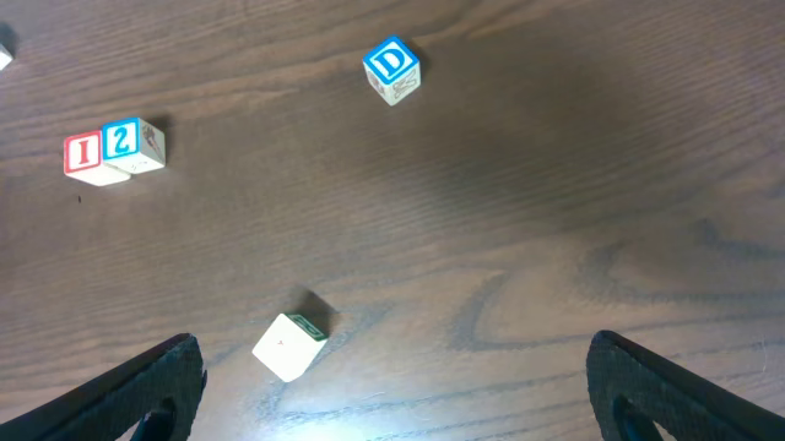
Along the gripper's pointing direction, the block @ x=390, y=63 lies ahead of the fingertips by 224 mm.
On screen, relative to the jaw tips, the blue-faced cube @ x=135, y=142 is higher.
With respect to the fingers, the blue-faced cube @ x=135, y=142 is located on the left.
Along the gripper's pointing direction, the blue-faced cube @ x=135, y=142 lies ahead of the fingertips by 209 mm.
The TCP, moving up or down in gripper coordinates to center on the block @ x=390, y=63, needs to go 55 mm up.
